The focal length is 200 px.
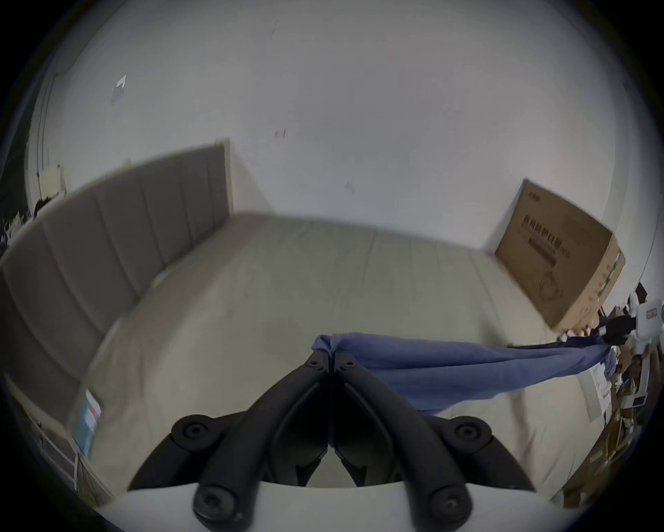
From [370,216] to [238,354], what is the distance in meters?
0.783

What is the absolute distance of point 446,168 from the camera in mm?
710

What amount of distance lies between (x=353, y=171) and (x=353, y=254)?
383 millimetres

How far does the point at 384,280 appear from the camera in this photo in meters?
0.566

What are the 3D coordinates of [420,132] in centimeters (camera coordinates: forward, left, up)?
(64.0, -36.6, 56.1)

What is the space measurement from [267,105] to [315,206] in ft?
1.714

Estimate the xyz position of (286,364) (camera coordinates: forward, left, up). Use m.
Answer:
(0.328, 0.084, -0.179)

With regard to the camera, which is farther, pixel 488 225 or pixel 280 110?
pixel 488 225

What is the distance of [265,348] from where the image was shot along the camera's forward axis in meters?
0.346

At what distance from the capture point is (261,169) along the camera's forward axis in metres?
0.797

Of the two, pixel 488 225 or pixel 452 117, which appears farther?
pixel 488 225

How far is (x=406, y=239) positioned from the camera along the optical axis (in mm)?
830

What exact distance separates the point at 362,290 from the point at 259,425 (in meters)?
0.484

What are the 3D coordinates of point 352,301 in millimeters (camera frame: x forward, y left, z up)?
(480, -49, -86)

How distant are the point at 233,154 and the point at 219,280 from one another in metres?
0.644

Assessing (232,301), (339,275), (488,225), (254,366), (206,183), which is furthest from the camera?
(488,225)

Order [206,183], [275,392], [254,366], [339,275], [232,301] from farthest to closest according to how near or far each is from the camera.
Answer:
1. [206,183]
2. [339,275]
3. [232,301]
4. [254,366]
5. [275,392]

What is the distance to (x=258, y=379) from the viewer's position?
0.963 feet

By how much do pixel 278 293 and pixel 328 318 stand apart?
0.459ft

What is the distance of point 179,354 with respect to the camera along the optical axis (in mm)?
291

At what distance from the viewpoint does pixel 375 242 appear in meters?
0.759

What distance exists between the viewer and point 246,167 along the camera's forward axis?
791 millimetres

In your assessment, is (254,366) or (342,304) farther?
(342,304)
